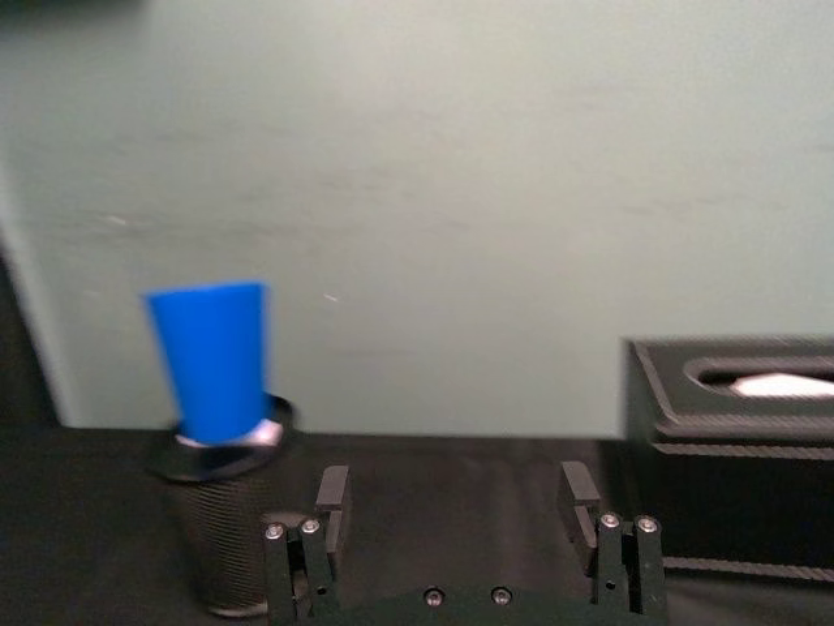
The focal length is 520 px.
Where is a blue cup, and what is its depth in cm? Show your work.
Pixel: (210, 325)
Edges: (168, 370), (265, 356)
Span in the image = √((265 − 168)² + (370 − 356)²) = 98 px
Physical span ≈ 4.9 cm
Depth = focal length × physical span ÷ span in the image = 520 × 4.9 ÷ 98 = 26.0 cm
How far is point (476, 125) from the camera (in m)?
0.64
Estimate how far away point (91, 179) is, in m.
0.76
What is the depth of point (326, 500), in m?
0.15
